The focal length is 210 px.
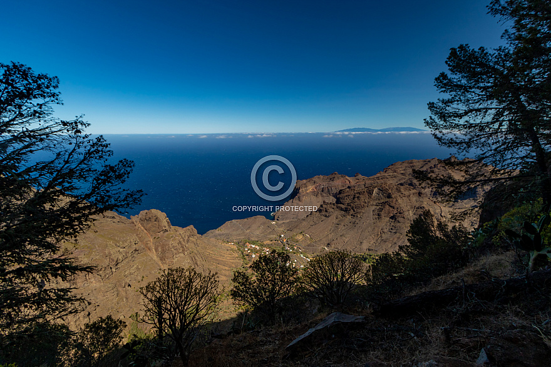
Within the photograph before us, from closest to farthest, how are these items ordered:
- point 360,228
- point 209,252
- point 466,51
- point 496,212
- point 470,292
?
1. point 470,292
2. point 466,51
3. point 496,212
4. point 209,252
5. point 360,228

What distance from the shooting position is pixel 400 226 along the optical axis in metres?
69.2

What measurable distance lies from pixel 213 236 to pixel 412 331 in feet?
267

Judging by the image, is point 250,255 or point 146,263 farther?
point 250,255

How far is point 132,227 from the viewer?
36906mm

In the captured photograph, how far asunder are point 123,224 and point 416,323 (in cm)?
4419

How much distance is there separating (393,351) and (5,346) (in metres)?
8.90

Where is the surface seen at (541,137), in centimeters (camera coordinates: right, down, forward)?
(892, -154, 691)

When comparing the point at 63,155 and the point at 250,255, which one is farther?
the point at 250,255

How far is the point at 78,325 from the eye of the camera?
2322 cm

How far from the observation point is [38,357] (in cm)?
1402

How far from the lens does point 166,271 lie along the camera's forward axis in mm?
34625

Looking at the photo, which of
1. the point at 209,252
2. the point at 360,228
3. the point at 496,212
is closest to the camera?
the point at 496,212

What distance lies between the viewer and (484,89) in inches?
316

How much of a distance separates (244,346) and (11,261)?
276 inches

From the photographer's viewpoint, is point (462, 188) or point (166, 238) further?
point (166, 238)

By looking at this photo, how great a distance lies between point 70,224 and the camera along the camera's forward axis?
19.9 feet

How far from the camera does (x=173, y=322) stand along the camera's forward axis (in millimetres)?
8734

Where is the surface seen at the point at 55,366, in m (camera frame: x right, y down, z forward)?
(-14.34, 11.93, 13.41)

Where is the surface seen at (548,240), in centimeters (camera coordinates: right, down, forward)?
(770, 160, 580)

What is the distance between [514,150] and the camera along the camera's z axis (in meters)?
7.89

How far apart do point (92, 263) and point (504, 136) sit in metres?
38.7

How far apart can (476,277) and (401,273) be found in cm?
883
